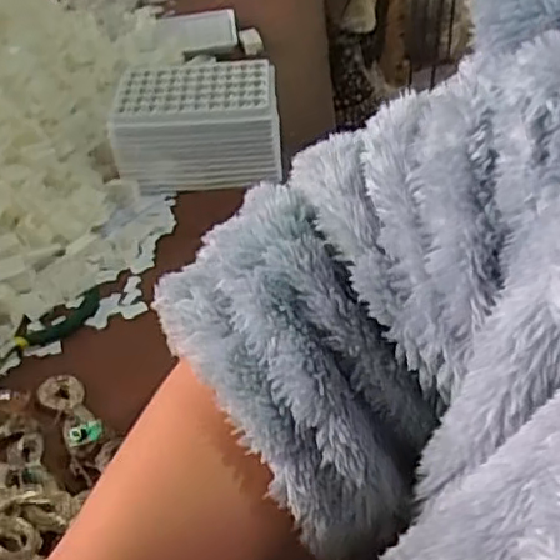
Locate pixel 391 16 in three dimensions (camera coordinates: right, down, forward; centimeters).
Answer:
(33.4, -78.4, 239.2)

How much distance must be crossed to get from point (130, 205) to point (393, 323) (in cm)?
39.3

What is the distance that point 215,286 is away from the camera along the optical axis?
0.953 ft

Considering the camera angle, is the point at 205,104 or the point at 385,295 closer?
the point at 385,295

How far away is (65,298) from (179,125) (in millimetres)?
168

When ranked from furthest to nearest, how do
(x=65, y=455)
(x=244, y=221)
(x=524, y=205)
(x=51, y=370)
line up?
1. (x=51, y=370)
2. (x=65, y=455)
3. (x=244, y=221)
4. (x=524, y=205)

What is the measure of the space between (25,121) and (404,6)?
6.805 feet

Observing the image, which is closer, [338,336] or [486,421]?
[486,421]

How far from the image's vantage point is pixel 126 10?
98.9 centimetres

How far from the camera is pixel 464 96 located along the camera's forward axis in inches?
10.15

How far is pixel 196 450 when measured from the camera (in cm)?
27.9

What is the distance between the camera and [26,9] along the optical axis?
82.2cm

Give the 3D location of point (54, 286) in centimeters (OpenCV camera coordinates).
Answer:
(-15.7, 0.5, 53.1)

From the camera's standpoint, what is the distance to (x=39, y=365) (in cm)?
48.7

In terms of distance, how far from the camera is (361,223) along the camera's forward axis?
10.77 inches

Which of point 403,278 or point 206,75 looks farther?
point 206,75

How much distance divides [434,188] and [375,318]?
50mm

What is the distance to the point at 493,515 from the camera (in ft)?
0.680

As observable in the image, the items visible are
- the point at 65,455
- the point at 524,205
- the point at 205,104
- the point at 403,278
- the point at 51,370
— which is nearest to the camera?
the point at 524,205

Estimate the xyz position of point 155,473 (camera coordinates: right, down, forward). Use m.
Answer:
(-0.046, 0.071, 0.277)

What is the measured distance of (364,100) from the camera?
4.005ft

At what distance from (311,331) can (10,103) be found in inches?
17.85

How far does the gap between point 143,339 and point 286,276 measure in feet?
0.826
